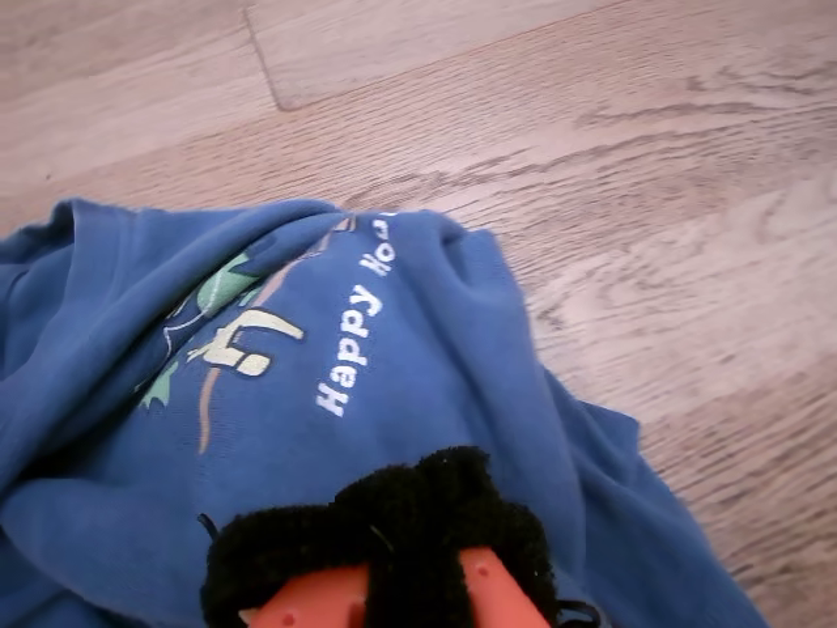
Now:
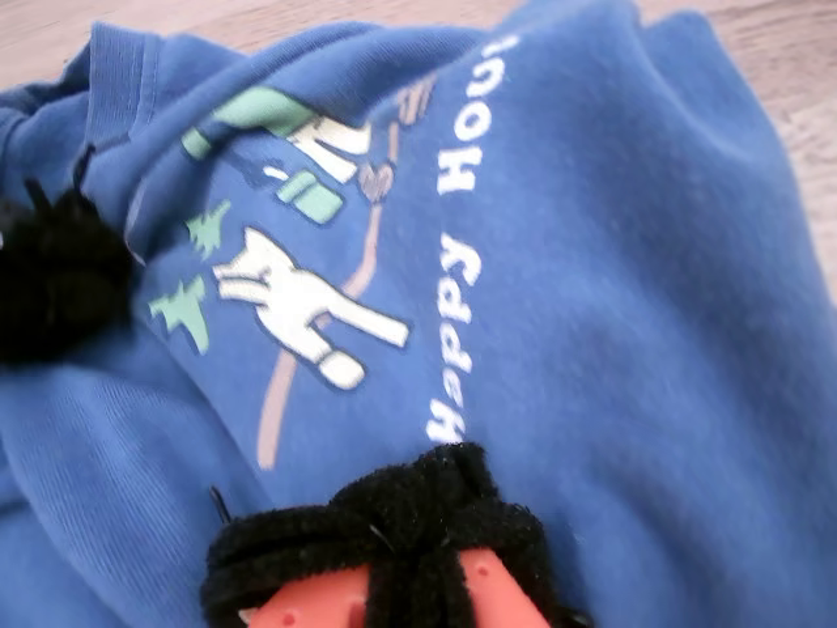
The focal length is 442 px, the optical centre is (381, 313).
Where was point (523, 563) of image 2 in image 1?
on the gripper
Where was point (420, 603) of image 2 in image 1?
on the gripper
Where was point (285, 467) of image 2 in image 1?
hidden
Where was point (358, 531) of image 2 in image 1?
on the gripper
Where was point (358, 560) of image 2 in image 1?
on the gripper
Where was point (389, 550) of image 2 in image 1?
on the gripper
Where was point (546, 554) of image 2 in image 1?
on the gripper
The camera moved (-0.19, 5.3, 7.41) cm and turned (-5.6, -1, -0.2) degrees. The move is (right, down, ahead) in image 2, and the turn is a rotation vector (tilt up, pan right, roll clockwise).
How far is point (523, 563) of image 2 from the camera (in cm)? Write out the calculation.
Same point in image 1: it moves with the camera, so can't triangulate
Depth by eye ≈ 8.6 cm
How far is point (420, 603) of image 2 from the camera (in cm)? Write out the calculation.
Same point in image 1: it moves with the camera, so can't triangulate
Depth by eye ≈ 7.6 cm
